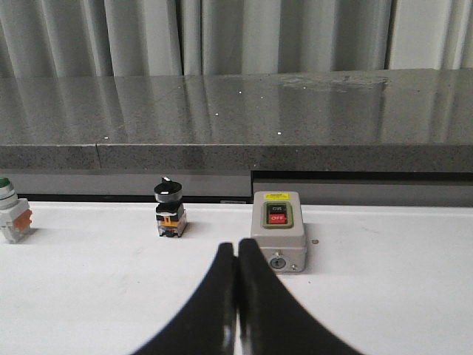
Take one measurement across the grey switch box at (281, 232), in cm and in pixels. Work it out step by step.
True span ≈ 5.6 cm
Edge pixels: (250, 232), (304, 232)
Span in the image = 304 − 250 = 54 px
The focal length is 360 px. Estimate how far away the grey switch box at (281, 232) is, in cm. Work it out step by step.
Depth = focal length × true span / span in the image = 360 × 5.6 / 54 = 37.3 cm
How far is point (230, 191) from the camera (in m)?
0.546
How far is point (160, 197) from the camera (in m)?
0.445
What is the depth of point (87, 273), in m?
0.410
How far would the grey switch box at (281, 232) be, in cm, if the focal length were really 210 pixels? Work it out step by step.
Depth = focal length × true span / span in the image = 210 × 5.6 / 54 = 21.8 cm
